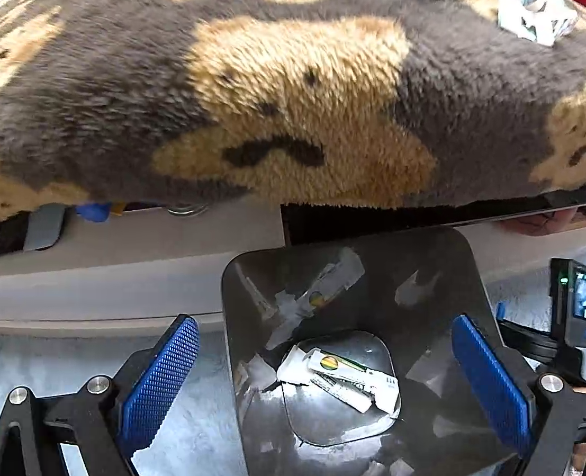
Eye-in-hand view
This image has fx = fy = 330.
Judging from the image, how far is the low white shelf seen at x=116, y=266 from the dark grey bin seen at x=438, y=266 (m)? 0.257 m.
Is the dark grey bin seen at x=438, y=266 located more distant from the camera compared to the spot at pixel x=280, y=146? Yes.
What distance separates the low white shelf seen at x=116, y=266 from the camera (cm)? 24.0 cm.
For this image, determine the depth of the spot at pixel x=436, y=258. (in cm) 23.3 cm.
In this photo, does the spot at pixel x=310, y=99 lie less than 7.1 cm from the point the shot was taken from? No.
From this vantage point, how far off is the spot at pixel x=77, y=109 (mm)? 93 mm.
